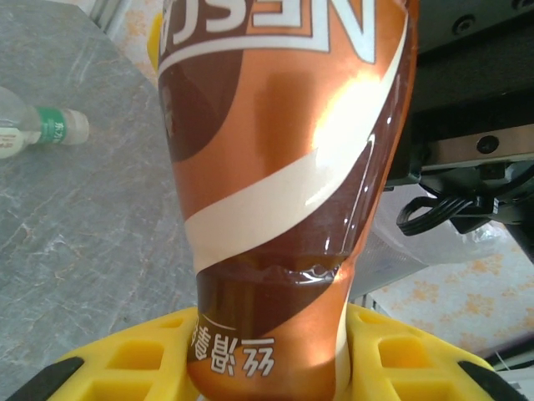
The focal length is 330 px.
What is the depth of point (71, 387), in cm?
5.6
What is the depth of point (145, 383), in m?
0.056
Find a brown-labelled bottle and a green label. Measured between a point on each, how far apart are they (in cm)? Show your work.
Brown-labelled bottle: at (284, 93), depth ≈ 5.4 cm
Green label: at (52, 121), depth ≈ 34.9 cm
Gap across the image ≈ 23.9 cm
Depth gap = 34.9 − 5.4 = 29.5 cm
Total distance = √(gap across the image² + depth gap²) = √(23.9² + 29.5²) = 38.0 cm
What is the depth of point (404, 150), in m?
0.112
